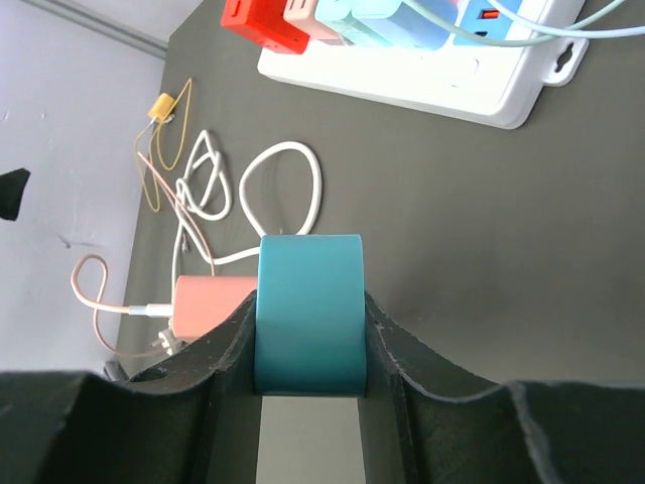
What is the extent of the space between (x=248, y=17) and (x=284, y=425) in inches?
13.40

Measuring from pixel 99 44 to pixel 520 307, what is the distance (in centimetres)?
97.6

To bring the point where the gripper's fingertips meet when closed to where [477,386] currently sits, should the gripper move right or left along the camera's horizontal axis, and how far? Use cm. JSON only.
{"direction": "right", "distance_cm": 3.1}

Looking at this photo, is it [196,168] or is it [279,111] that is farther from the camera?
[196,168]

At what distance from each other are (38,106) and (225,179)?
1.848 feet

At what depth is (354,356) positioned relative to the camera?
0.105 metres

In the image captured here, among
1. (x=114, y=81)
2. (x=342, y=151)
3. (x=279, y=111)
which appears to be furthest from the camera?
(x=114, y=81)

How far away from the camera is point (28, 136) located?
77.7cm

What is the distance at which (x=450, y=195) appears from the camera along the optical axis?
244 mm

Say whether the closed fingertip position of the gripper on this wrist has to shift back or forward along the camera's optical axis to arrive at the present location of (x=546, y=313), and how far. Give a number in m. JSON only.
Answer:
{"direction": "forward", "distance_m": 0.043}

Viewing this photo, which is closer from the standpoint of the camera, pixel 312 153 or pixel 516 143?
pixel 516 143

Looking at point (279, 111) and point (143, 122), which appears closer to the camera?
point (279, 111)

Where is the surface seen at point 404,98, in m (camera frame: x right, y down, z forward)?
(0.052, -0.094, 0.251)

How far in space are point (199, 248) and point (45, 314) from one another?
20.39 inches

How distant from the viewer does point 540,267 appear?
197 millimetres

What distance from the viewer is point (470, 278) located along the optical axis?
0.226 meters

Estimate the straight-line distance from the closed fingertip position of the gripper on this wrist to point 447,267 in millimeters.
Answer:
120

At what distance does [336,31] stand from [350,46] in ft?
0.072

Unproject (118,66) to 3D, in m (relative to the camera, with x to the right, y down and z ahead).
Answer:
(-0.450, -0.395, 0.861)

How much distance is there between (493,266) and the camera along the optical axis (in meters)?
0.216

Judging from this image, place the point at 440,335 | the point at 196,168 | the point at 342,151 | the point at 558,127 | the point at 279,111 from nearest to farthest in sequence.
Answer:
the point at 558,127, the point at 440,335, the point at 342,151, the point at 279,111, the point at 196,168

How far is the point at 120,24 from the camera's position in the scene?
0.837 metres

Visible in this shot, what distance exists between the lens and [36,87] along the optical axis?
0.777 metres

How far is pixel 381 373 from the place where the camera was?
0.298 ft

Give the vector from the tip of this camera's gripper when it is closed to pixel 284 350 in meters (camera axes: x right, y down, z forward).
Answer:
(-0.006, 0.008, -0.043)

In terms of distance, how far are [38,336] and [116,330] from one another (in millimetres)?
147

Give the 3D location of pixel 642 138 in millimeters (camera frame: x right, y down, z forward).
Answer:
(141, -47, 171)
